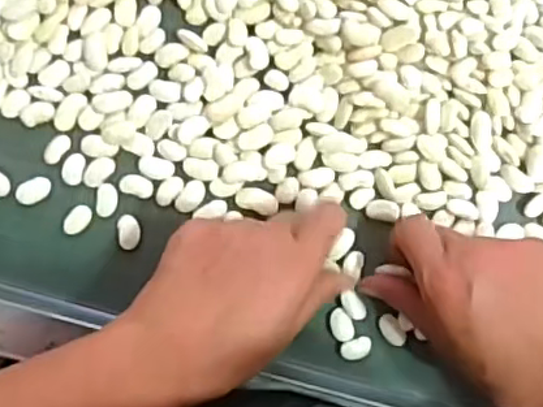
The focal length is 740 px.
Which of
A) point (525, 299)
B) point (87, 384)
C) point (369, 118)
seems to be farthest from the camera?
point (369, 118)

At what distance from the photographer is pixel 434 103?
0.453 meters

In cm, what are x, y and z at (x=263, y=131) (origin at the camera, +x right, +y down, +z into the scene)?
(-0.5, -4.4, 45.2)

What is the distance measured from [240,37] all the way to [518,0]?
0.586 ft

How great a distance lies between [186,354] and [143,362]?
23 millimetres

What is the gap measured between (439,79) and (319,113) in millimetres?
78

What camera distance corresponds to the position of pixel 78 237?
452mm

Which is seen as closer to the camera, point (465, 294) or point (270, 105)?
point (465, 294)

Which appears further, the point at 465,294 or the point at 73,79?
the point at 73,79

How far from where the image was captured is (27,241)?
1.475 ft

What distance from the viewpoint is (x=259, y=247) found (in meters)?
0.391

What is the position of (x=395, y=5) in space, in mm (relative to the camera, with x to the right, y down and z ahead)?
(76, -122, 447)

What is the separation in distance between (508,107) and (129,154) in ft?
0.776

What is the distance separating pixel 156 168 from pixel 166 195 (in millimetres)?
18

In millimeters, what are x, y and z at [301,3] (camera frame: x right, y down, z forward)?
(18, -124, 449)

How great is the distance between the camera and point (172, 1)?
1.506 feet

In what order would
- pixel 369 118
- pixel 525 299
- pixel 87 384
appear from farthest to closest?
1. pixel 369 118
2. pixel 525 299
3. pixel 87 384

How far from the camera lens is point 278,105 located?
0.453 m

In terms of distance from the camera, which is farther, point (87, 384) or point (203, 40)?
point (203, 40)

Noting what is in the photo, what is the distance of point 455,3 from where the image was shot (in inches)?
17.72

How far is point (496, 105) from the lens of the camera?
0.453 metres

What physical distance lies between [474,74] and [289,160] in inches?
4.99

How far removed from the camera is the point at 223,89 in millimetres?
449
